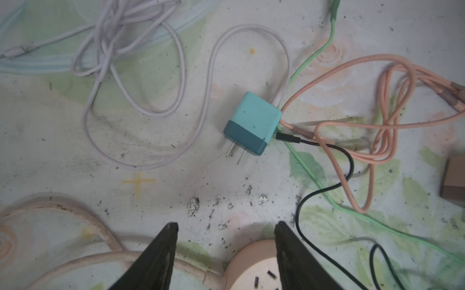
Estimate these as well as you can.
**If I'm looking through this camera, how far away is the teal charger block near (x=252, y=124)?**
The depth is 14.9cm.

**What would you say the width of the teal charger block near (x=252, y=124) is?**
4.0cm

